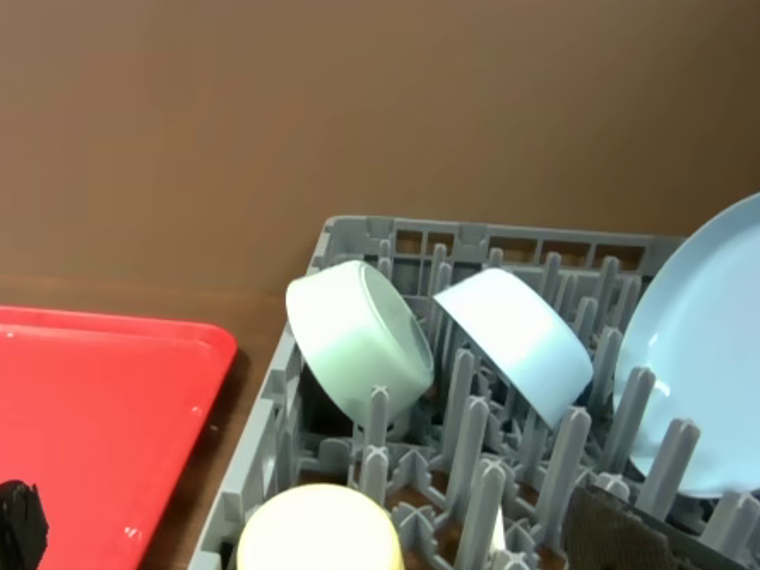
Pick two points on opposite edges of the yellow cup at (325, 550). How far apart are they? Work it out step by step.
Physical size ≈ 5.5 cm
Opposite edges: (238, 550), (399, 550)
Size in pixels = 399 − 238 = 161 px
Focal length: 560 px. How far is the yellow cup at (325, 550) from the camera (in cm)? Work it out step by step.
Depth = focal length × physical size ÷ size in pixels = 560 × 5.5 ÷ 161 = 19.1 cm
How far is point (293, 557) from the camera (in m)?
0.18
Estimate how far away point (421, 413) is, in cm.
40.9
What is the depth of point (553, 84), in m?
0.51
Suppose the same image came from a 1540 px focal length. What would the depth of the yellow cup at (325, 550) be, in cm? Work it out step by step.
Depth = focal length × physical size ÷ size in pixels = 1540 × 5.5 ÷ 161 = 52.6 cm
